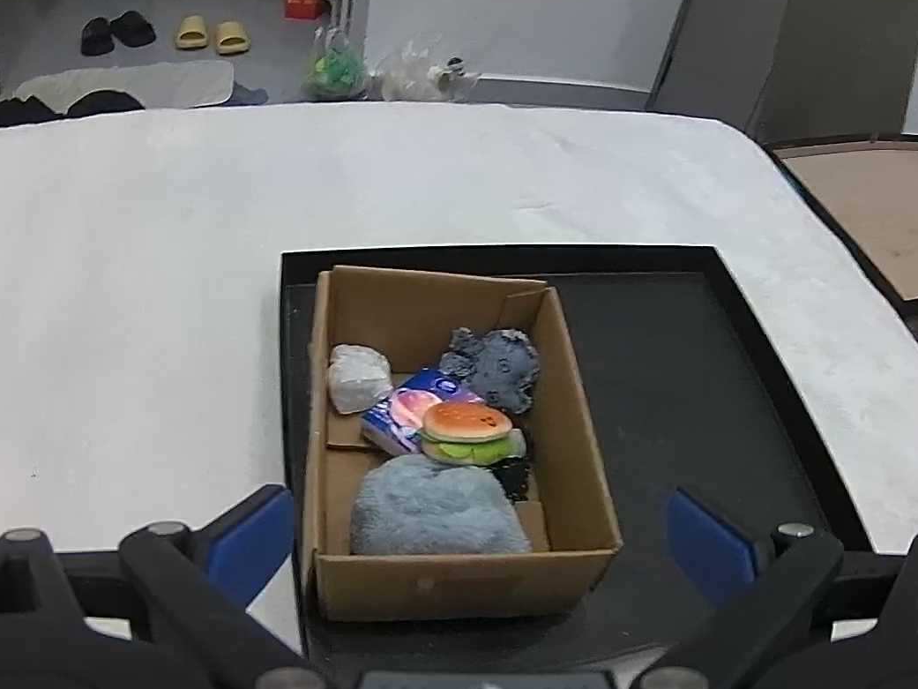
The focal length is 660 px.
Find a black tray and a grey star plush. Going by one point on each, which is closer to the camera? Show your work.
Black tray: at (677, 366), depth ≈ 54.3 cm
Grey star plush: at (496, 363), depth ≈ 44.5 cm
Depths: 44.5 < 54.3
Answer: grey star plush
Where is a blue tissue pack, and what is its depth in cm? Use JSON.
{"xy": [402, 406], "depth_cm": 42.5}
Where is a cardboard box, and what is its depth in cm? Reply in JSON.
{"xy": [583, 420], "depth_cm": 37.1}
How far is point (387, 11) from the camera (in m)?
1.536
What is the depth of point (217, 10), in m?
1.991
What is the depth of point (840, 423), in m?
0.531
